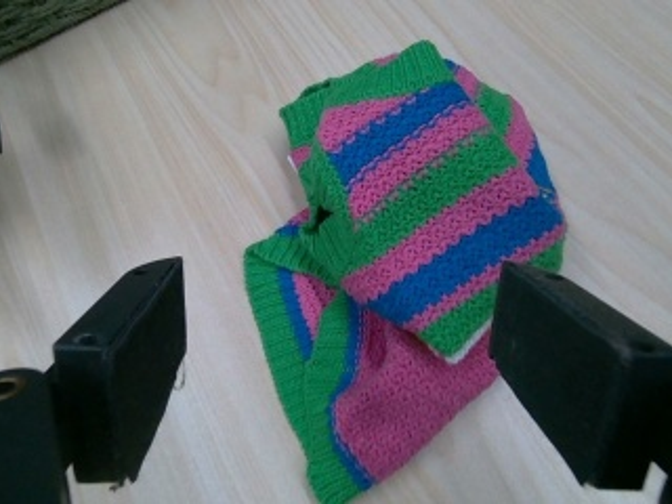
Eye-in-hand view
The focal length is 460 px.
Input: Any idea how far the garment seen at (x=416, y=240) is from the spot at (x=412, y=349), in millimetres? No need to be exact. Leave out the unit.
Output: 43
Input: How far off is the garment seen at (x=416, y=240) from whoever took this picture, in millimetres? No need to be exact. Leave out the unit.
Output: 178
Input: what is distance of the spot at (x=442, y=173) to the camera
Answer in millimetres. No need to be exact. Leave out the unit.
Output: 176
Input: Is it the case that the spot at (x=30, y=290) is closer to the camera than the spot at (x=108, y=89)?
Output: yep
Input: 300 millimetres: is the spot at (x=334, y=198) farther than that from the camera?
Output: nope
Input: What distance separates the spot at (x=30, y=290) from the spot at (x=442, y=173), in millimetres? No need to be exact. Leave out the unit.
Output: 222
Input: What's the distance to the spot at (x=219, y=183) from the camera position, in millimetres? No need to be exact. Leave out the unit.
Output: 251
Input: Camera distance of the spot at (x=412, y=349), in millimetres? No need to be exact. Leave out the unit.
Output: 182
